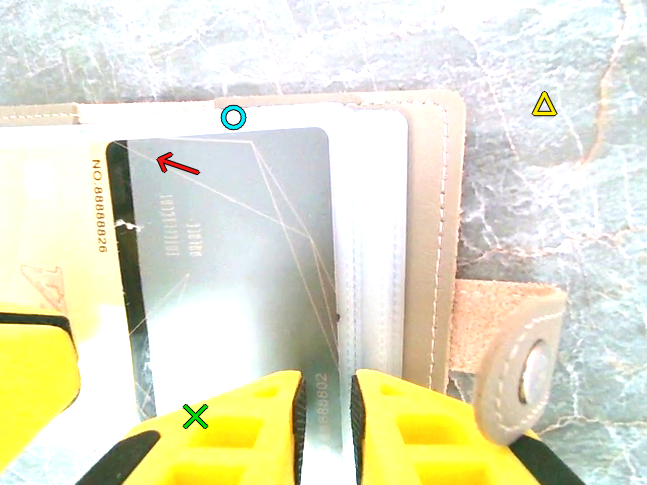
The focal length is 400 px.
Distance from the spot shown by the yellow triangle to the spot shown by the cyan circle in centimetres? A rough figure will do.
around 7 cm
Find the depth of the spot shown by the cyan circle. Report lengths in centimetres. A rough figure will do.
around 9 cm
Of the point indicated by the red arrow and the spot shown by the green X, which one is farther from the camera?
the point indicated by the red arrow
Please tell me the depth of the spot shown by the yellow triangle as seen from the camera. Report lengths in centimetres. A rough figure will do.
around 8 cm
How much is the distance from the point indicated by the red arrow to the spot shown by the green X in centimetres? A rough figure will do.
around 6 cm
